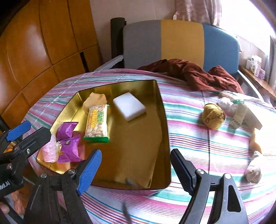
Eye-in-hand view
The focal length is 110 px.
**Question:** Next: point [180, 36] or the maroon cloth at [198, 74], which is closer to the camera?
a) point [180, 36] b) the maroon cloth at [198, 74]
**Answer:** b) the maroon cloth at [198, 74]

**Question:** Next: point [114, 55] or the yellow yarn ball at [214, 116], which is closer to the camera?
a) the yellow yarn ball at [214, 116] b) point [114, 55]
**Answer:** a) the yellow yarn ball at [214, 116]

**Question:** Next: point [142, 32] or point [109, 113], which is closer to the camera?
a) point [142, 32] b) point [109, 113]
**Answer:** b) point [109, 113]

